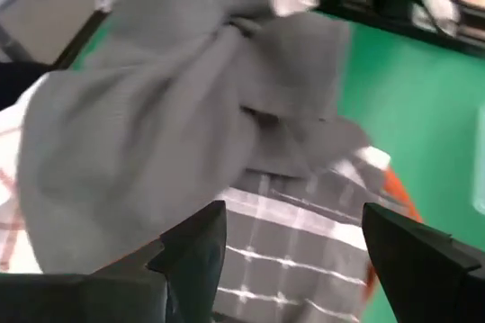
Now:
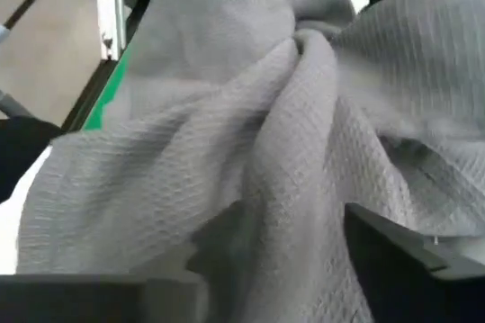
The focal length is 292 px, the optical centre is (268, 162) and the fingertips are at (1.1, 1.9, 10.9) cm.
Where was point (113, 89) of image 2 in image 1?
[97, 40]
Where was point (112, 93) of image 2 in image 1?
[95, 44]
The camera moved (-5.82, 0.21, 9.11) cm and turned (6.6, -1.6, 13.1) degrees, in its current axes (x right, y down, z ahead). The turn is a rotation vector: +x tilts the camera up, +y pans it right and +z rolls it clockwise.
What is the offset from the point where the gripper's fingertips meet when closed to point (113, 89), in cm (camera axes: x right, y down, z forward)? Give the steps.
In image 1: (97, 40)
Lens distortion: too large to triangulate
Depth by eye ≈ 29.7 cm
Right of the camera ≈ -15.9 cm
Down from the camera ≈ -7.5 cm
Offset = (right, down, depth) - fingertips = (-15.9, -7.5, 29.7) - (1.1, 1.9, 10.9) = (-17.0, -9.4, 18.8) cm
Would closing now pinch that exact spot? no
